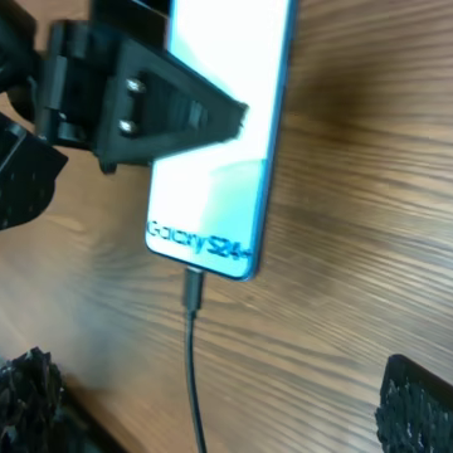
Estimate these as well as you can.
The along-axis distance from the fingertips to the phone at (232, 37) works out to 138 millimetres.
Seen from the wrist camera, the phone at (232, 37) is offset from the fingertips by 3 millimetres to the right.
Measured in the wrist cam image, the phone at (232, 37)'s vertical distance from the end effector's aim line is 72 millimetres up.
